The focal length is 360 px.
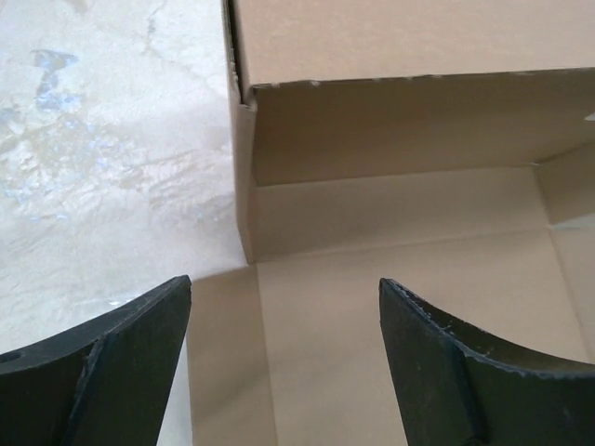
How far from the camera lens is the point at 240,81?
9.8 cm

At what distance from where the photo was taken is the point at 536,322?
28.4cm

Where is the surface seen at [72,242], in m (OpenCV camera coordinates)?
(-0.163, 0.011, 0.253)

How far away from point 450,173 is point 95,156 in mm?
286

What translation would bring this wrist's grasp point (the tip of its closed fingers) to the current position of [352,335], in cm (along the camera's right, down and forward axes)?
(4.4, 5.5, 11.4)

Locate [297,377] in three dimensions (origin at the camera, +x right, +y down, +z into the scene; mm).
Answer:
(-4, 105, 249)

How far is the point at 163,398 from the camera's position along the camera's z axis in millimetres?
118

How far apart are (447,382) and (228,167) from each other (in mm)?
237

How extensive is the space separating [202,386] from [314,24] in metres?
0.225

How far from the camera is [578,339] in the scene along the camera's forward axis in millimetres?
285

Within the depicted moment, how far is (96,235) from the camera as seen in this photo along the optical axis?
256 mm

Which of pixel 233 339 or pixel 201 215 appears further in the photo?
pixel 201 215

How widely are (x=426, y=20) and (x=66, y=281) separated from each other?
0.858 feet

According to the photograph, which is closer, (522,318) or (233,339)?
(233,339)

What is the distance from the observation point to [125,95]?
0.944 ft

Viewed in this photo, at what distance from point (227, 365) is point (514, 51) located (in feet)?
0.762

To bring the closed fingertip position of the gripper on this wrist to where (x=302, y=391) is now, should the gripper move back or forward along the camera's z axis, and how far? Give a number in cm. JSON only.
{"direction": "forward", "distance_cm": 9.9}

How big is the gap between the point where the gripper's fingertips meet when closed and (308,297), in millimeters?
120

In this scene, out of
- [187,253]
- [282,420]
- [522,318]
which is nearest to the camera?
[282,420]

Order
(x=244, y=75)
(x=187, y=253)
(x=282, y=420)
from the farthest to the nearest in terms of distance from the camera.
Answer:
(x=187, y=253) → (x=282, y=420) → (x=244, y=75)

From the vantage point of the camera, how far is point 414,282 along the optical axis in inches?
10.99

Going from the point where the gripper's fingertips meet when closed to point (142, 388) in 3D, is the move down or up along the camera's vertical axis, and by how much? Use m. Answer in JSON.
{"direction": "down", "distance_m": 0.022}

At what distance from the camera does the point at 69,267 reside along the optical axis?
0.814ft

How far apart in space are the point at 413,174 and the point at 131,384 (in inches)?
10.39

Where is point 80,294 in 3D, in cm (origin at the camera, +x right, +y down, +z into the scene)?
(-15.2, 4.6, 24.4)

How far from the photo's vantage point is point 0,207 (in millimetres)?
252
